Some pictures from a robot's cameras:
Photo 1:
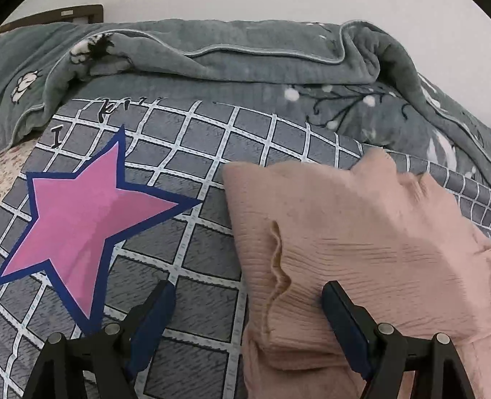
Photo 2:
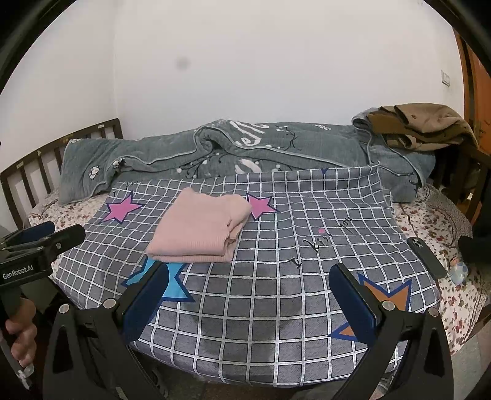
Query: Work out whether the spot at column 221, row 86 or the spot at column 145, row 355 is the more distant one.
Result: the spot at column 221, row 86
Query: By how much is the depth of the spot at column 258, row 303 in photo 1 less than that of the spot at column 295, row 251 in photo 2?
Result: 27.6 cm
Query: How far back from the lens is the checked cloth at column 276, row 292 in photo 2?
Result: around 29.5 cm
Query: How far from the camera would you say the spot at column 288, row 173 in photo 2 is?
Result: around 60.1 cm
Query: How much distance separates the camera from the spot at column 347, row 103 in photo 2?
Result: around 77.4 cm
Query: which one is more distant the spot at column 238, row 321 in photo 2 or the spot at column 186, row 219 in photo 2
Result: the spot at column 186, row 219 in photo 2
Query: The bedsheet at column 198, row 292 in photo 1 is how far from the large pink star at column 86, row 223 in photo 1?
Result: around 9.7 cm
